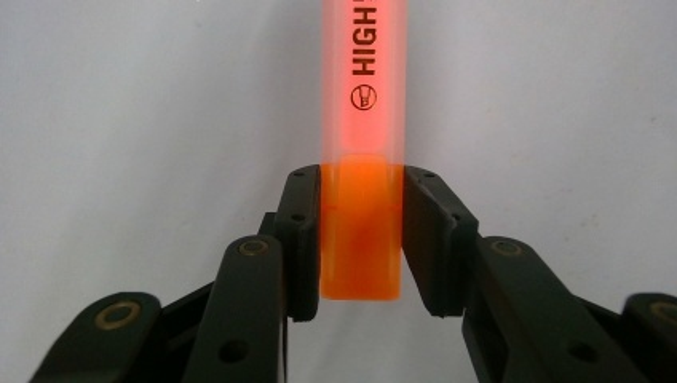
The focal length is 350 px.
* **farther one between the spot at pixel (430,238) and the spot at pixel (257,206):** The spot at pixel (257,206)
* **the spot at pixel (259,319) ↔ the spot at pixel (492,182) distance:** 12.5 centimetres
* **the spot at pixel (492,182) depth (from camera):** 14.9 centimetres
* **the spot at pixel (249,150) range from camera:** 14.7 centimetres
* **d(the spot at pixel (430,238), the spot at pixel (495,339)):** 2.5 centimetres
